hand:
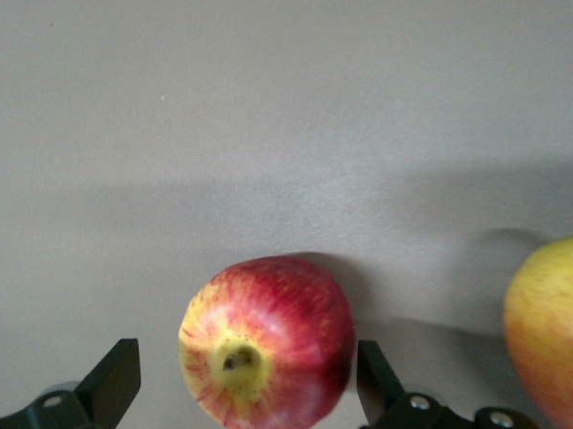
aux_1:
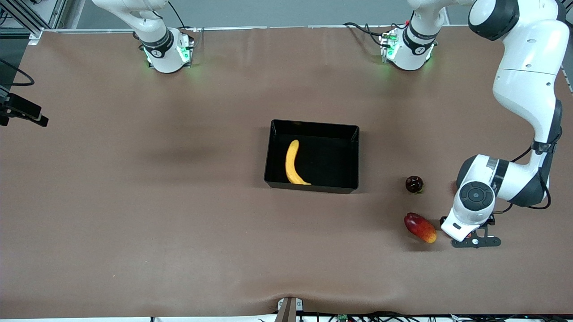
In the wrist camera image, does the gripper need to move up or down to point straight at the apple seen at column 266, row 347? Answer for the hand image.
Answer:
Up, as the camera sees it.
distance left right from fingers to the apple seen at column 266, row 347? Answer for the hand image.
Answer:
About 0.9 cm to the right, I think.
